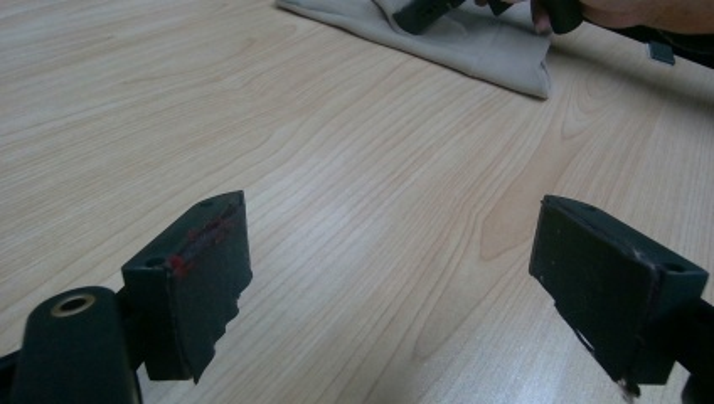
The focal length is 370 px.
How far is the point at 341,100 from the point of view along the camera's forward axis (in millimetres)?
236

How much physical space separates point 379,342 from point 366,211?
0.063 metres

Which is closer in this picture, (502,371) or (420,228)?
(502,371)

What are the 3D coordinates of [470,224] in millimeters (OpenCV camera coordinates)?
(57, 11, 180)

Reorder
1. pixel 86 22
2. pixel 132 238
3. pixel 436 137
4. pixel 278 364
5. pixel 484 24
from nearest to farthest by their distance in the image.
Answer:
pixel 278 364 < pixel 132 238 < pixel 436 137 < pixel 86 22 < pixel 484 24

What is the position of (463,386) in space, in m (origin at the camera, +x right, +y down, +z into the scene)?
(0.039, 0.066, 0.129)

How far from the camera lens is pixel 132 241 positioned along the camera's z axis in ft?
0.492

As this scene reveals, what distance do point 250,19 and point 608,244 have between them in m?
0.305

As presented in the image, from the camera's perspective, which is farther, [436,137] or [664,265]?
[436,137]

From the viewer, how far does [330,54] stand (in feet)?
0.900

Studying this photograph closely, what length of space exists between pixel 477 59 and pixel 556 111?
0.073 m

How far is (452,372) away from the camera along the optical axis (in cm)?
13.1

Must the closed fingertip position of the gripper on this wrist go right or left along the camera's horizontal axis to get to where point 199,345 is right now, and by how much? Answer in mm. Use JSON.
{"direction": "left", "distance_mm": 42}

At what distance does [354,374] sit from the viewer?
0.417 ft

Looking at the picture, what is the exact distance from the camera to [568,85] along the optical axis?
0.954 ft

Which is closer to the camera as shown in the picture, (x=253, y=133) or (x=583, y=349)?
(x=583, y=349)

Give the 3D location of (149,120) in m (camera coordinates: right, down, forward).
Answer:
(-0.114, -0.045, 0.200)

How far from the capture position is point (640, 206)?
20.5cm

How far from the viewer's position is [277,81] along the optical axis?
241 mm

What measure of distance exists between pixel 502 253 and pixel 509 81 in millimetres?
163

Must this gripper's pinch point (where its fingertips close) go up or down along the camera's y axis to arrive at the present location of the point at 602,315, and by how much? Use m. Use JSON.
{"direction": "down", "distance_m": 0.017}

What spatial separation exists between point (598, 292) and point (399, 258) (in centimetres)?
9.1

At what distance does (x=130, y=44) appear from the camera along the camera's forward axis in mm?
249

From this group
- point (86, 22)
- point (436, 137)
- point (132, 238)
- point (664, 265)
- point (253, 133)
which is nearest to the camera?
point (664, 265)

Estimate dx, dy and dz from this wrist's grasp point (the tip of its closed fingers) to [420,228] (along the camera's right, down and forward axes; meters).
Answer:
(0.020, 0.006, 0.062)

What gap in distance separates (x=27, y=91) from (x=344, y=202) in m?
0.191

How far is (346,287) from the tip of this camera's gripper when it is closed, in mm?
48
